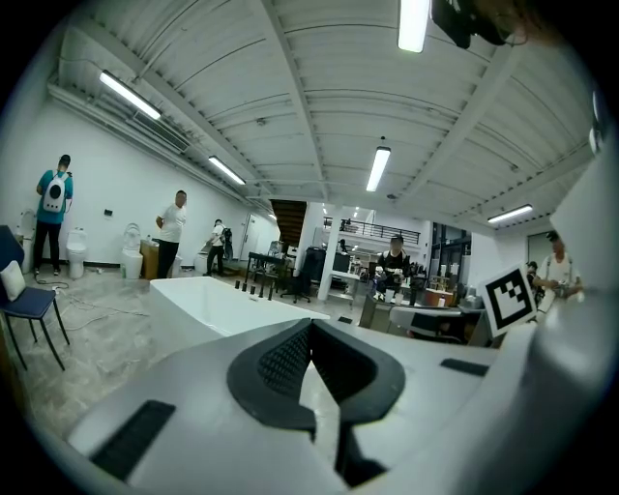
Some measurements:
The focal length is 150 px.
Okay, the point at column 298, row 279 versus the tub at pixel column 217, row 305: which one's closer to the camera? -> the tub at pixel column 217, row 305
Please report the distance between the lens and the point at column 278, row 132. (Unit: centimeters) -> approximately 204.9 centimeters
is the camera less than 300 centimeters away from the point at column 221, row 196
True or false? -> false
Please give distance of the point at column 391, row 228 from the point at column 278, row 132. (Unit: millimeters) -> approximately 5761 millimeters
